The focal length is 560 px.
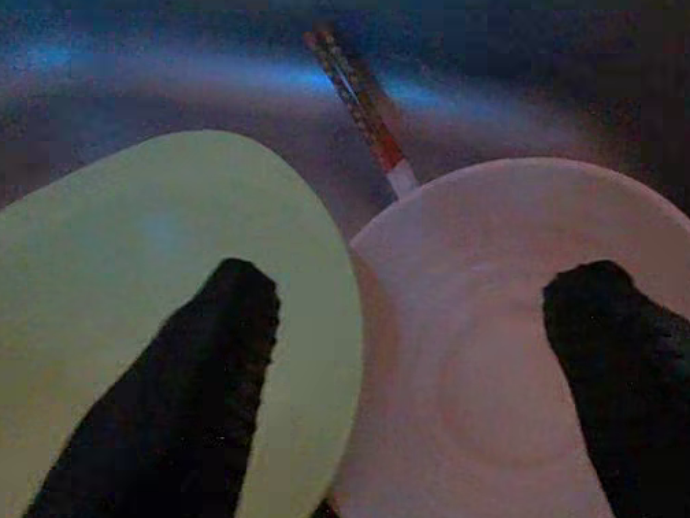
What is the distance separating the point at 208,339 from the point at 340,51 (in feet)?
0.897

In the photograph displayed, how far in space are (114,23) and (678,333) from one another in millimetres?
355

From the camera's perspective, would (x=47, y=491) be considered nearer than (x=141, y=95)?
Yes

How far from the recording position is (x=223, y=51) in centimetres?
33.1

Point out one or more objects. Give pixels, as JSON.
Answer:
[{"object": "white bowl", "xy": [541, 361]}]

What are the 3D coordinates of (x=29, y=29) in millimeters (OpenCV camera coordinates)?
(-191, -139, 336)

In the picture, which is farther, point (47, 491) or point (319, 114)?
point (319, 114)

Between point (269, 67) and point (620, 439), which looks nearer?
point (620, 439)

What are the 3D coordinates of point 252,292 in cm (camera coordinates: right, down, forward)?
(-1.5, 0.5, 9.2)

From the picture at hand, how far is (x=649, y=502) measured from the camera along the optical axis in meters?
0.066

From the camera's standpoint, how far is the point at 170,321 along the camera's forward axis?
0.083 meters

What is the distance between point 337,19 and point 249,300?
0.831 feet

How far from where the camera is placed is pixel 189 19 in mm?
323

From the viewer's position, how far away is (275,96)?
33.4 centimetres

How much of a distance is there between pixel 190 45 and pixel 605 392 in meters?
0.325

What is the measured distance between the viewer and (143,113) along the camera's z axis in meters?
0.347

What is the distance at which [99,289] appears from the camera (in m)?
0.270

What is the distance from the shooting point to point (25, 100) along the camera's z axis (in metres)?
0.351
